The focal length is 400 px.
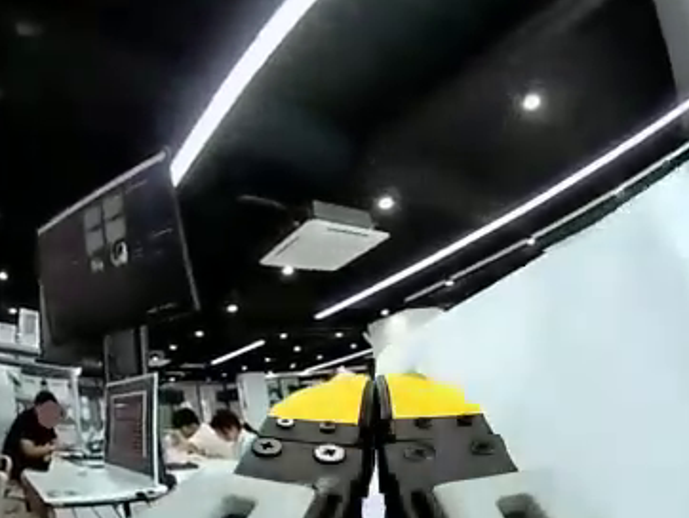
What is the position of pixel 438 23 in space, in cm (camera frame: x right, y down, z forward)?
(57.6, -144.9, 212.7)

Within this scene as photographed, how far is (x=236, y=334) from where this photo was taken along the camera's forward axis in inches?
214.60

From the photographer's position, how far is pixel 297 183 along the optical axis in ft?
11.143

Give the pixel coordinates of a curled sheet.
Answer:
(659, 379)

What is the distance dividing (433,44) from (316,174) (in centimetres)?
148.1

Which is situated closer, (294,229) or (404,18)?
(404,18)

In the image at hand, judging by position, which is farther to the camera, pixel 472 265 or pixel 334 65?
pixel 472 265

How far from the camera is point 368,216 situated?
388.6cm

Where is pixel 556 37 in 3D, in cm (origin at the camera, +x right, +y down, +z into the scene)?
(152.2, -155.0, 225.1)

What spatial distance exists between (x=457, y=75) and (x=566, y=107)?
1.231m

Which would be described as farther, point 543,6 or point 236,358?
point 236,358

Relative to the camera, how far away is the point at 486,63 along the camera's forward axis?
8.082 feet

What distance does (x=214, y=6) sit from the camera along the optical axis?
179.1cm

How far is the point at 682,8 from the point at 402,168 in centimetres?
293.3

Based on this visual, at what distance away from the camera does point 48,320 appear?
923mm

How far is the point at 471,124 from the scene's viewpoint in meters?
3.052

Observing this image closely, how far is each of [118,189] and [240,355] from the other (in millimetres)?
5163

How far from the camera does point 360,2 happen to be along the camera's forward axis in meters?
1.939
